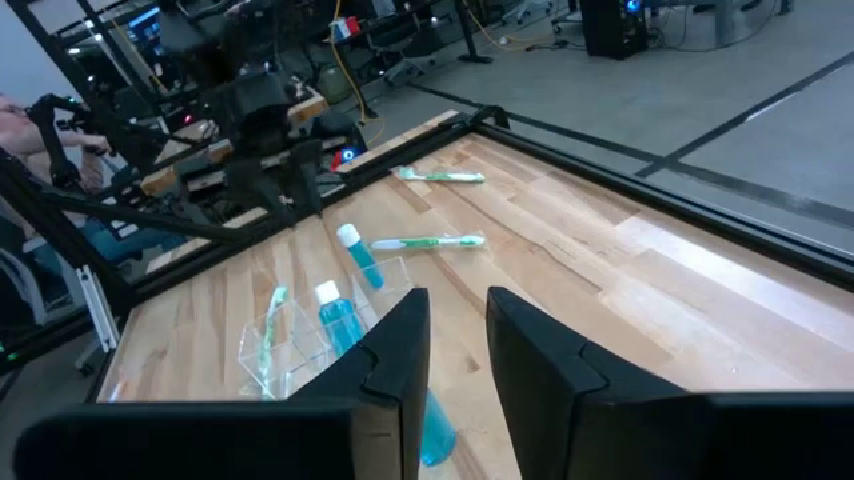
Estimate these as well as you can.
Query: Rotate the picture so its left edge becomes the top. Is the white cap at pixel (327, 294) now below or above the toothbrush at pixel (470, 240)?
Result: above
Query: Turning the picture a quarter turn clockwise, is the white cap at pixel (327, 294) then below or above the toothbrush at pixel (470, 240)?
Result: above
